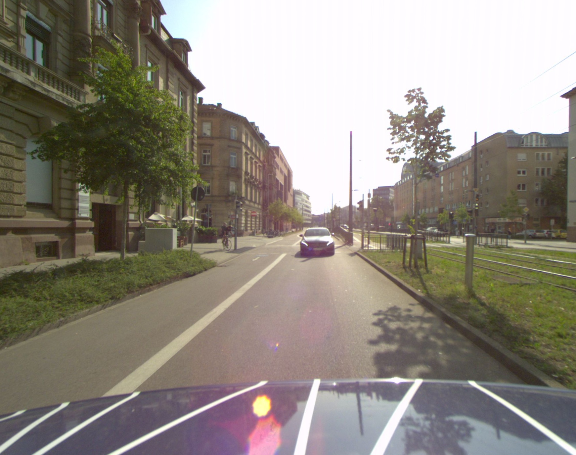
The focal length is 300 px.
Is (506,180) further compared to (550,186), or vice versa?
(506,180)

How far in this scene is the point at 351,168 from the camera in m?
26.0

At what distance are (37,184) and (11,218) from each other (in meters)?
2.08

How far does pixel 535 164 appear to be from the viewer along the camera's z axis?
49.4m

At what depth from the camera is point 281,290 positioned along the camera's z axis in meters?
8.03

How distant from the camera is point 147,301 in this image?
24.5 ft

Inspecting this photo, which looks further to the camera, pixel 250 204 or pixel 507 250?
pixel 250 204

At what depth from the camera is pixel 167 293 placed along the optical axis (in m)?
8.37

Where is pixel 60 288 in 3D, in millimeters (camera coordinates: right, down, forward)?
(-4752, 1299, 6914)

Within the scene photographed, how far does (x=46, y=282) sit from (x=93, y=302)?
1123 millimetres

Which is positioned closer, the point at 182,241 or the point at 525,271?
the point at 525,271

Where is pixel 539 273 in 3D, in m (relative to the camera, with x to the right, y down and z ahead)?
(9.05, 1.64, 9.91)

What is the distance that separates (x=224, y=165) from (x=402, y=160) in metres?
32.5

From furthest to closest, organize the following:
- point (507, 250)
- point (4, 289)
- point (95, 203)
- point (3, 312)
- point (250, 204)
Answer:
point (250, 204), point (507, 250), point (95, 203), point (4, 289), point (3, 312)

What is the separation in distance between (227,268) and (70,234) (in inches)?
278

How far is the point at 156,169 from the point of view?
35.4 feet

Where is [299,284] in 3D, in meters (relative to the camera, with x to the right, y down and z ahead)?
(0.38, 1.65, 8.75)

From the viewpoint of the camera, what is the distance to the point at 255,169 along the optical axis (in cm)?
4880

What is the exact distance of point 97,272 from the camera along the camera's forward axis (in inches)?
329

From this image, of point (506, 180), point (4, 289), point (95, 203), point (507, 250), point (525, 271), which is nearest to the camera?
point (4, 289)

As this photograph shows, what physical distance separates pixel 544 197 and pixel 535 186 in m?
2.51

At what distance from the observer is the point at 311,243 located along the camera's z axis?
15299 millimetres

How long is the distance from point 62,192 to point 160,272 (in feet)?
24.2
